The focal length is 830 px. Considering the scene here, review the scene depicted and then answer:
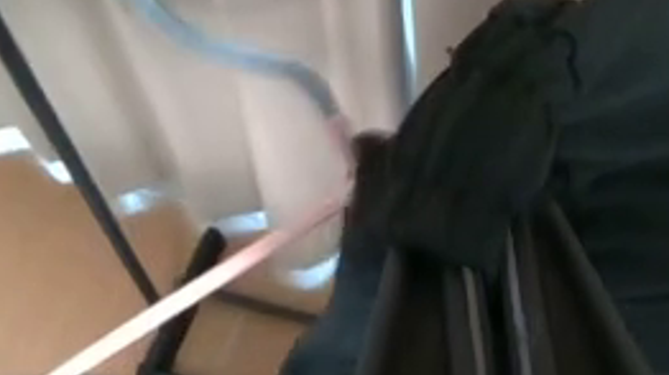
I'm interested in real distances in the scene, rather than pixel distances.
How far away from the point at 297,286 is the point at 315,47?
1.782 feet

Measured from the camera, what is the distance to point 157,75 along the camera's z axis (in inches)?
47.36

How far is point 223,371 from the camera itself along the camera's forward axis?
134.7 centimetres

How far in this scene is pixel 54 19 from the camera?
3.942ft

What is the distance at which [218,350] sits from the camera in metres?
1.370

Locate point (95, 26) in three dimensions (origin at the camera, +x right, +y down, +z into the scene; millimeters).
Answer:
(-323, -219, 1179)

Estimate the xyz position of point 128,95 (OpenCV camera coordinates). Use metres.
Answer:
(-0.309, -0.139, 1.303)

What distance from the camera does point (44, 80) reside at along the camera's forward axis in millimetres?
1318

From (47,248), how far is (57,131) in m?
0.525

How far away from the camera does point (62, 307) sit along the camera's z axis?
1.427m

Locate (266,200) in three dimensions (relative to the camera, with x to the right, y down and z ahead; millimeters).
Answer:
(-98, 21, 1267)

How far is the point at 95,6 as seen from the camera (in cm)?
114.1

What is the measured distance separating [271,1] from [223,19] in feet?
0.239

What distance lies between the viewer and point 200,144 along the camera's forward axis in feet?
4.284

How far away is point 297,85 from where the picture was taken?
102.8 cm
